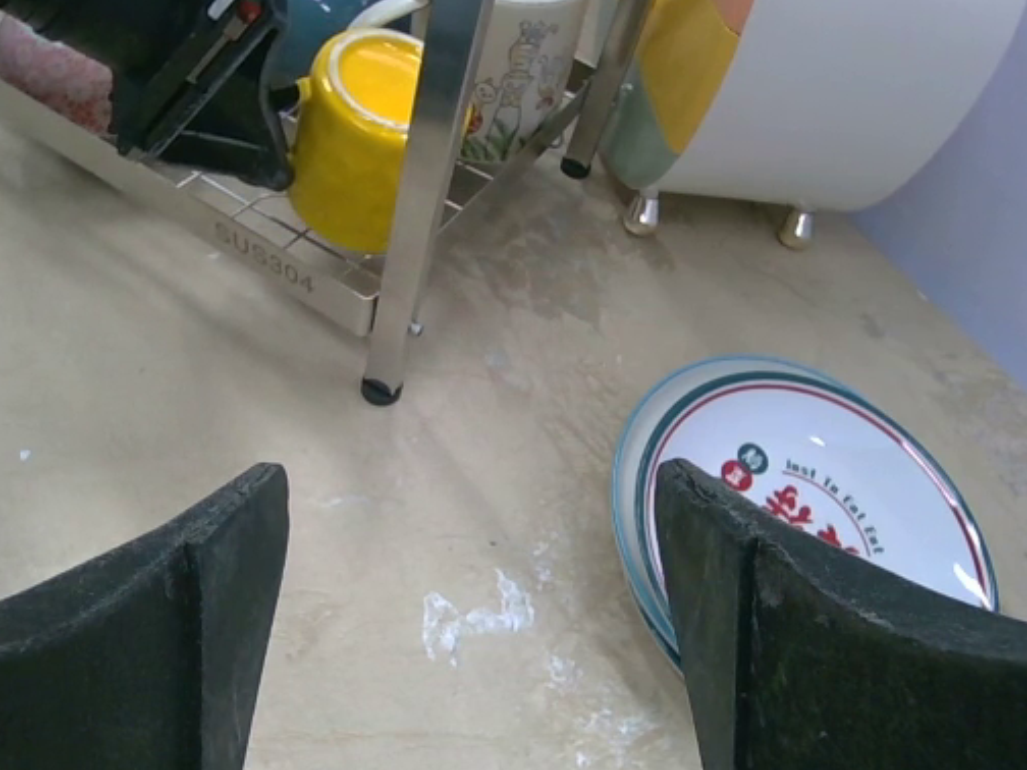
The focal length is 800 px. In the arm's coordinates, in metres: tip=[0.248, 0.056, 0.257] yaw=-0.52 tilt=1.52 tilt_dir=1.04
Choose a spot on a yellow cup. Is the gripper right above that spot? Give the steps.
Yellow cup: pixel (359, 90)
Going straight down, the gripper lands at: (374, 763)
Offset right in the picture ~ -0.037 m
Offset up in the picture ~ 0.278 m
Picture right, in the arm's axes = (cos(yaw), sin(yaw)) = (cos(-0.52), sin(-0.52)) = (0.868, -0.497)
Picture up, in the arm's axes = (-sin(yaw), cos(yaw)) = (0.497, 0.868)
Move = offset right * picture right + offset up * picture up = -0.037 * (0.868, -0.497) + 0.278 * (0.497, 0.868) = (0.106, 0.260) m
Target = tip + move = (0.248, 0.056) + (0.106, 0.260) = (0.354, 0.316) m
Length of the move = sqrt(0.106**2 + 0.260**2) = 0.281 m
Lined up (within 0.02 m)? 0.281 >= 0.02, so no
